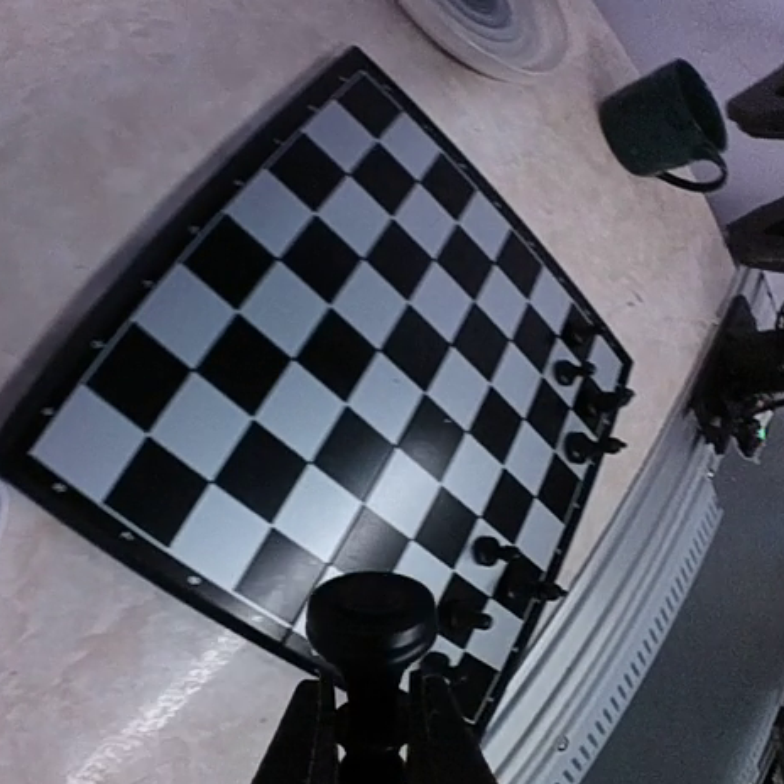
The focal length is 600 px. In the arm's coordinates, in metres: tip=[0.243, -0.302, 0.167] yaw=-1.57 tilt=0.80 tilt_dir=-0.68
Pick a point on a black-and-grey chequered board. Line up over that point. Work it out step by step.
Black-and-grey chequered board: pixel (310, 392)
Going straight down, the gripper lands at: (369, 701)
Offset right in the picture ≈ 0.063 m, ignoring height (the point only appears left of the landing spot because of the viewpoint)
Offset up in the picture ≈ 0.079 m
Picture right, in the arm's axes = (cos(yaw), sin(yaw)) = (cos(-1.57), sin(-1.57)) = (0.001, -1.000)
Picture up, in the arm's axes = (-sin(yaw), cos(yaw)) = (1.000, 0.001)
Move = offset right × picture right + offset up × picture up = 0.063 × (0.001, -1.000) + 0.079 × (1.000, 0.001) = (0.079, -0.063) m
Goal = tip + move = (0.243, -0.302) + (0.079, -0.063) = (0.322, -0.365) m
Distance to move = √(0.079² + (-0.063)²) = 0.101 m
Lined up already (within 0.02 m)? 0.101 ≥ 0.02, so no
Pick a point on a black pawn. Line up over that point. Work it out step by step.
Black pawn: pixel (489, 549)
Going straight down, the gripper lands at: (369, 701)
Offset right in the picture ≈ 0.163 m
Offset up in the picture ≈ 0.003 m
Picture right, in the arm's axes = (cos(yaw), sin(yaw)) = (cos(-1.57), sin(-1.57)) = (0.001, -1.000)
Picture up, in the arm's axes = (-sin(yaw), cos(yaw)) = (1.000, 0.001)
Move = offset right × picture right + offset up × picture up = 0.163 × (0.001, -1.000) + 0.003 × (1.000, 0.001) = (0.003, -0.163) m
Goal = tip + move = (0.243, -0.302) + (0.003, -0.163) = (0.246, -0.465) m
Distance to move = √(0.003² + (-0.163)²) = 0.163 m
Lined up already (within 0.02 m)? 0.163 ≥ 0.02, so no
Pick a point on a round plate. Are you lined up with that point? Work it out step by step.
Round plate: pixel (512, 41)
Going straight down, the gripper lands at: (369, 701)
Offset right in the picture ≈ 0.231 m
Offset up in the picture ≈ 0.359 m
Picture right, in the arm's axes = (cos(yaw), sin(yaw)) = (cos(-1.57), sin(-1.57)) = (0.001, -1.000)
Picture up, in the arm's axes = (-sin(yaw), cos(yaw)) = (1.000, 0.001)
Move = offset right × picture right + offset up × picture up = 0.231 × (0.001, -1.000) + 0.359 × (1.000, 0.001) = (0.359, -0.231) m
Goal = tip + move = (0.243, -0.302) + (0.359, -0.231) = (0.602, -0.533) m
Distance to move = √(0.359² + (-0.231)²) = 0.427 m
Lined up (within 0.02 m)? 0.427 ≥ 0.02, so no
